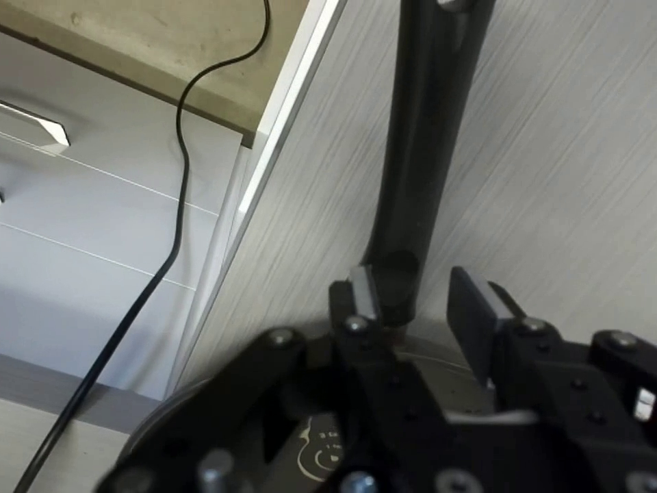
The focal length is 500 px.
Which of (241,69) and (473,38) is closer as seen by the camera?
(473,38)

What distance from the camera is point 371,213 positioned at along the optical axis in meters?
0.301

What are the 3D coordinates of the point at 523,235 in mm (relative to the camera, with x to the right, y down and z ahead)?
(120, -7, 312)

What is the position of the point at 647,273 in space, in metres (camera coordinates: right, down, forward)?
(0.209, 0.018, 0.333)

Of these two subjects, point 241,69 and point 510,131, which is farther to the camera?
point 241,69

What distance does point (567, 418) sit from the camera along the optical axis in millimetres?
90

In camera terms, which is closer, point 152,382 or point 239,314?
point 239,314

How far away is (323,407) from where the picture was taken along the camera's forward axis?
12.1 cm

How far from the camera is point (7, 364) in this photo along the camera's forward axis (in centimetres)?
37.9

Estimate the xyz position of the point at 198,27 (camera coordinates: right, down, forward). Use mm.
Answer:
(-280, -472, 1078)

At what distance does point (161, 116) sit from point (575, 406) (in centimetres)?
100.8

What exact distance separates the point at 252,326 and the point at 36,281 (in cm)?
28.5

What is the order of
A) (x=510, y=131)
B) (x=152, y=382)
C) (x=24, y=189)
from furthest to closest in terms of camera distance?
(x=24, y=189)
(x=152, y=382)
(x=510, y=131)

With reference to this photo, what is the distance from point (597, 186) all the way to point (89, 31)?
110.6 cm

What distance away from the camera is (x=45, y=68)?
3.031 ft

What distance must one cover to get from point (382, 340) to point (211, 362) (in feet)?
0.871

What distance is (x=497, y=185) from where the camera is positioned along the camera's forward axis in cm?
29.3

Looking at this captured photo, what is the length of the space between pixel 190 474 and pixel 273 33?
1126 millimetres

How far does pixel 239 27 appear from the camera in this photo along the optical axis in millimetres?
1081

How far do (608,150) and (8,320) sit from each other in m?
0.486

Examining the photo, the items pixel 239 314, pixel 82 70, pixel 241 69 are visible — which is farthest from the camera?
pixel 241 69

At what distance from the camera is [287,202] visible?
11.59 inches

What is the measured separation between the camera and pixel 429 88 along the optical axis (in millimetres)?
173
